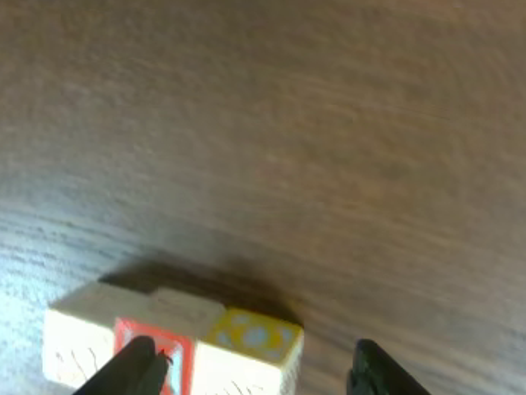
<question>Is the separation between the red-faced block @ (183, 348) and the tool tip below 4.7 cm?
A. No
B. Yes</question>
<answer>A.</answer>
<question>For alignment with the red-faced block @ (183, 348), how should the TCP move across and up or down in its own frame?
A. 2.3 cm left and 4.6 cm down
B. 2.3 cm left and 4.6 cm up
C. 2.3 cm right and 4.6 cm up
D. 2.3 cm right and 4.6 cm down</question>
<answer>A.</answer>
